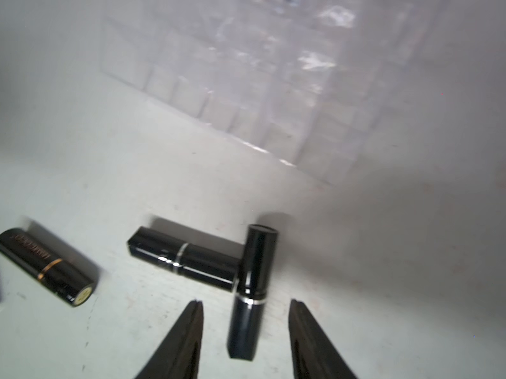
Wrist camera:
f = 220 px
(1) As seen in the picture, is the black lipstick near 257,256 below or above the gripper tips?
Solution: above
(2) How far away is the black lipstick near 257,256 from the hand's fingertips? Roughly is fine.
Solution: 4 cm
